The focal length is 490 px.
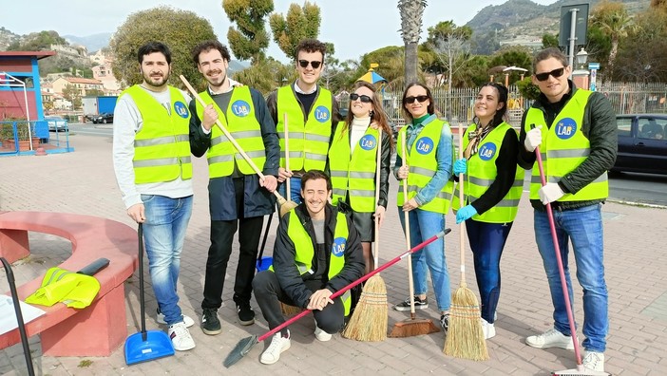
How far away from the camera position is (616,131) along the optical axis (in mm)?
2998

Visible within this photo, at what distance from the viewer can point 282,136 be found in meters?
4.11

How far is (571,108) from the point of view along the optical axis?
3070 mm

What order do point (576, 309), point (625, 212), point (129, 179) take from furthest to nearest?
point (625, 212), point (576, 309), point (129, 179)

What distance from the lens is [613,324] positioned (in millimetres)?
3943

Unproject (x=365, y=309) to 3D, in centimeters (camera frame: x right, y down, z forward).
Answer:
(24, 90, 366)

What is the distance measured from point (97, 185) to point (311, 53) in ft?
29.6

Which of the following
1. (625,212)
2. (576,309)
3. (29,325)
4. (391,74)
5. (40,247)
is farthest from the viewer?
(391,74)

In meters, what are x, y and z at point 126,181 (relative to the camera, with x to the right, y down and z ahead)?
(-1.39, -0.04, 3.32)

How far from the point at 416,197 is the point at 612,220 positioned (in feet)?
17.2

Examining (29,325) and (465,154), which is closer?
(29,325)

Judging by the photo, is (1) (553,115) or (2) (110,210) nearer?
(1) (553,115)

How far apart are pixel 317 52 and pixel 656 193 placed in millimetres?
8802

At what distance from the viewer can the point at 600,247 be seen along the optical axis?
10.1ft

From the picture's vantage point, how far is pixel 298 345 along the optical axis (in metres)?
3.66

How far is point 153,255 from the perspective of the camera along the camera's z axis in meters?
3.57

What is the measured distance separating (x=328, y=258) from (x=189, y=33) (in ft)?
72.5

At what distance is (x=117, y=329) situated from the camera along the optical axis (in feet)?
11.9

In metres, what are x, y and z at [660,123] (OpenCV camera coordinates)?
(7.05, -1.38, 10.64)

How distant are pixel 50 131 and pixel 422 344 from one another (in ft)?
115

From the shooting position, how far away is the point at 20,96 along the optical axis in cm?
2070

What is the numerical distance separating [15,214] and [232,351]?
3.85m

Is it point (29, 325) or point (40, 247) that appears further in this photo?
point (40, 247)
